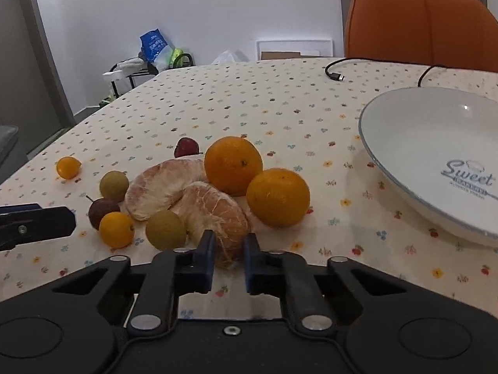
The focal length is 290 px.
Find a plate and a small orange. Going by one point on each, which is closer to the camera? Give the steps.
Plate: at (457, 152), depth ≈ 20.4 cm
Small orange: at (279, 195), depth ≈ 17.1 cm
Comparison: 17.1 < 20.4
Closer: small orange
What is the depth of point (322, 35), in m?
1.515
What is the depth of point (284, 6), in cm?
149.3
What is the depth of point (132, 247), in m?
0.192
